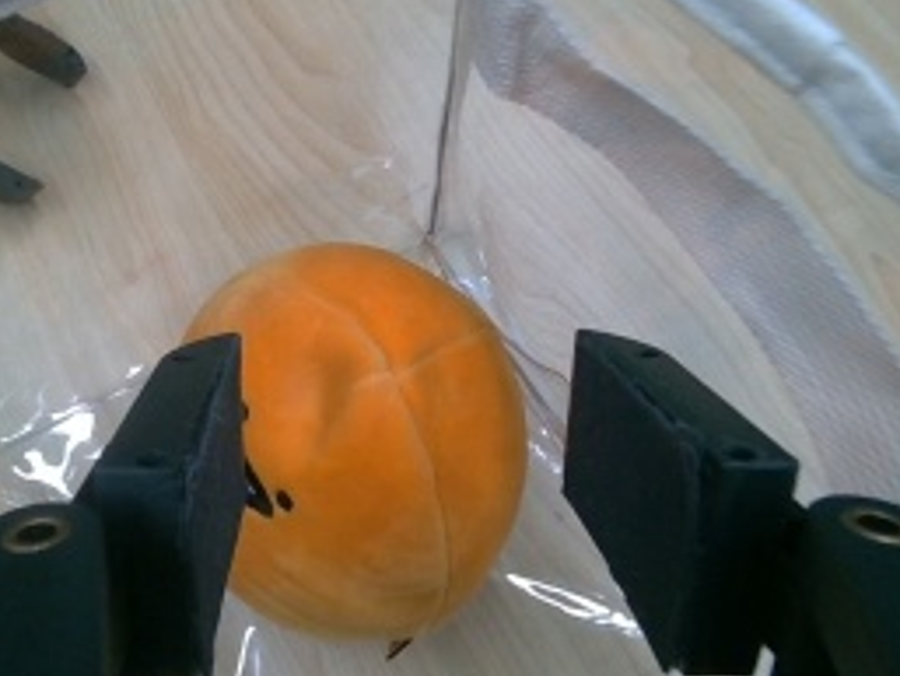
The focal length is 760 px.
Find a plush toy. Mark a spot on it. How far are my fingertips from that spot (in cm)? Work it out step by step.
Where the fingertips would meet: at (401, 394), depth: about 11.2 cm
Plush toy: at (386, 432), depth: about 18.9 cm
Ahead = object depth - fingertip depth = 18.9 - 11.2 = 7.7 cm
Right of the fingertips: about 0.3 cm
Down from the fingertips: about 1.5 cm
Total distance = sqrt(ahead^2 + right^2 + down^2) = sqrt(7.7^2 + 0.3^2 + 1.5^2) = 7.9 cm
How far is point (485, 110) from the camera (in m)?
0.36
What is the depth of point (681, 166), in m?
0.17
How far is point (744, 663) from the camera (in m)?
0.08
